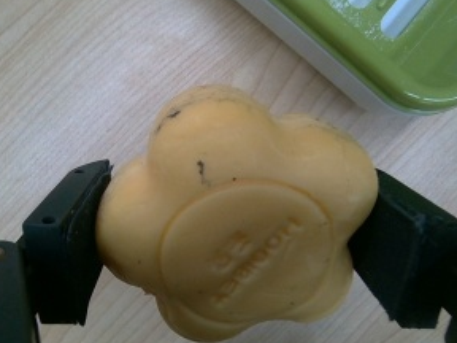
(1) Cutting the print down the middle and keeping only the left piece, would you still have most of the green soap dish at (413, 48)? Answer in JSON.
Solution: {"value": "no"}
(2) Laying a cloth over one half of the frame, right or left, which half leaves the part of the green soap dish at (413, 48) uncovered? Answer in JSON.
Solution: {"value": "left"}
